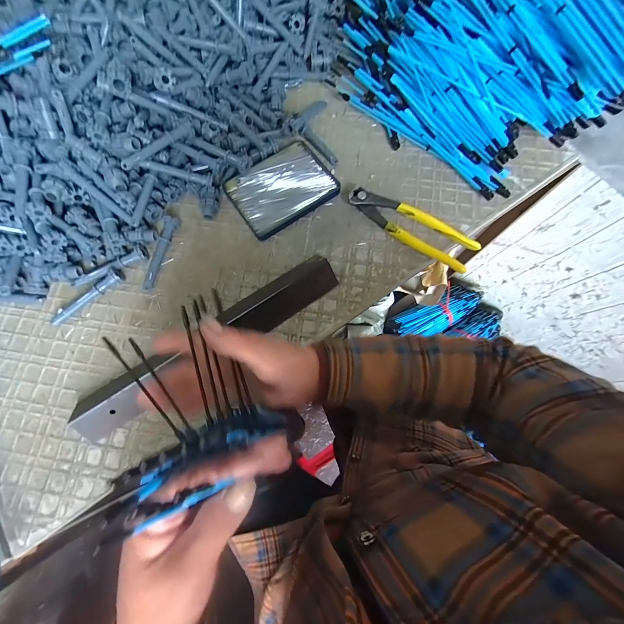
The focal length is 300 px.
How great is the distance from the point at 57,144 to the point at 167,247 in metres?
0.159

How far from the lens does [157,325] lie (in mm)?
345

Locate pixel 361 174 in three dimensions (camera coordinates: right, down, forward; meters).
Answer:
(0.064, -0.183, 0.405)

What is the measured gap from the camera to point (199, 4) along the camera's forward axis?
0.392m

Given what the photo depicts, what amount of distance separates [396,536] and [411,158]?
427mm

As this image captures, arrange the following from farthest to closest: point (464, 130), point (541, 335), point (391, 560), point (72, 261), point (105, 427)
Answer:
point (541, 335) > point (464, 130) > point (72, 261) > point (105, 427) > point (391, 560)

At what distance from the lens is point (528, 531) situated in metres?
0.174

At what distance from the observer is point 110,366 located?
327mm

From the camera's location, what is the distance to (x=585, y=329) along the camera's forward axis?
75.9 cm

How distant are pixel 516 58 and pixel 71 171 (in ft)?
1.698

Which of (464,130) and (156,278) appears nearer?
(156,278)

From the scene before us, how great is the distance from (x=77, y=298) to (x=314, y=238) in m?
0.298

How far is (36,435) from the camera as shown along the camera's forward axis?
1.006 ft

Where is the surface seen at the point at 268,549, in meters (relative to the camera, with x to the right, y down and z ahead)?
(-0.063, 0.335, 0.414)

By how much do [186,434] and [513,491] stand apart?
23.7cm

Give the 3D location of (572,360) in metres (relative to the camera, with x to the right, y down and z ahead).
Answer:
(0.700, 0.133, 0.842)

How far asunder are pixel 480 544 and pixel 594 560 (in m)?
0.054

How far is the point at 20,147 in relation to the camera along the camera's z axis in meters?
0.319

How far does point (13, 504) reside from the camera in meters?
0.286

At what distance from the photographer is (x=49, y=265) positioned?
0.338m

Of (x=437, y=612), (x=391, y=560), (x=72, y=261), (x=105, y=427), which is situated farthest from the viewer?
(x=72, y=261)

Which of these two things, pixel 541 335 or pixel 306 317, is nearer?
pixel 306 317

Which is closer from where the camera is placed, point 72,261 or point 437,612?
point 437,612
